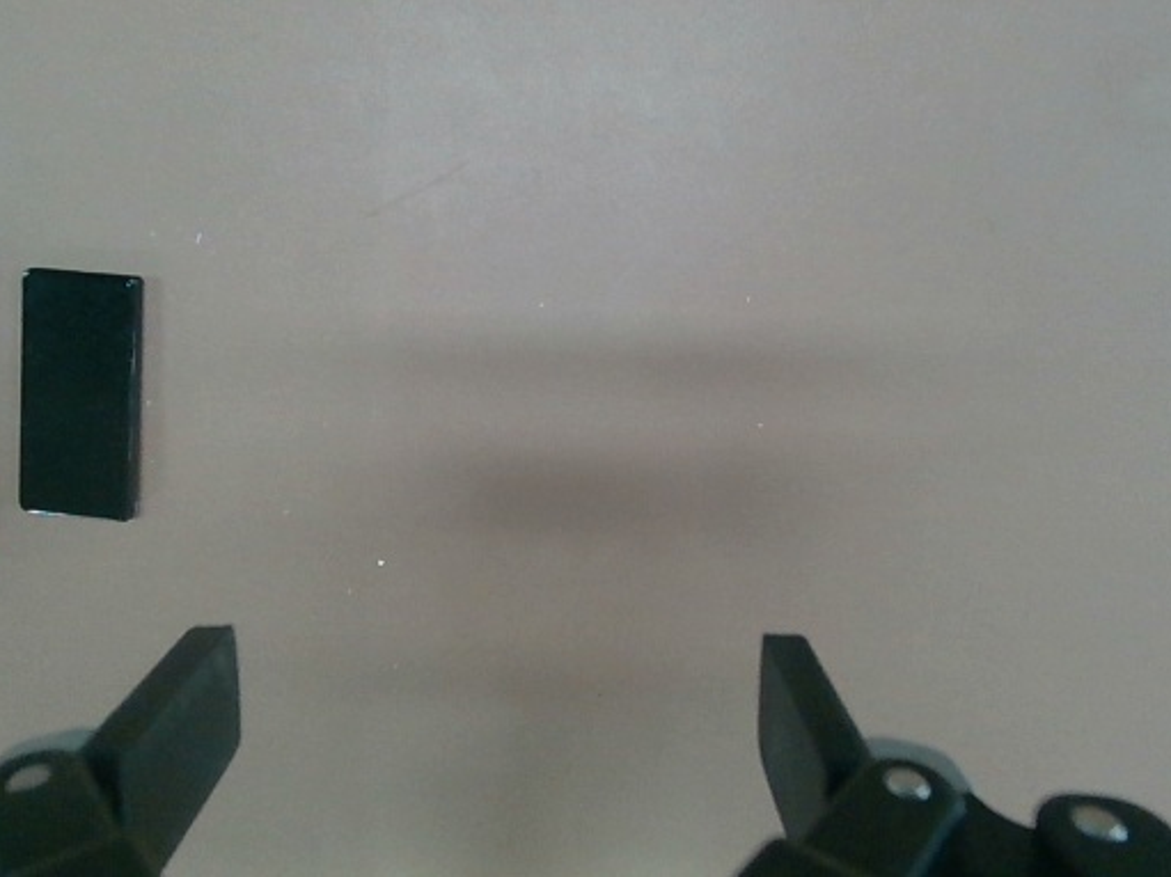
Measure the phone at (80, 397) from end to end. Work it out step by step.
Physical size ≈ 15.5 cm
Edges: (78, 513), (83, 273)
Size in the image = √((83 − 78)² + (513 − 273)²) = 240 px
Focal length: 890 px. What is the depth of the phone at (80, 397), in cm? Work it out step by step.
Distance from the camera = focal length × physical size / size in the image = 890 × 15.5 / 240 = 57.5 cm
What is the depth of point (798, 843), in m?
0.092
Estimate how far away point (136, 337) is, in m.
0.550
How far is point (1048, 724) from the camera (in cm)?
58.4
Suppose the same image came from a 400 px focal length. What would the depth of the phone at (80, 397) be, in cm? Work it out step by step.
Distance from the camera = focal length × physical size / size in the image = 400 × 15.5 / 240 = 25.8 cm
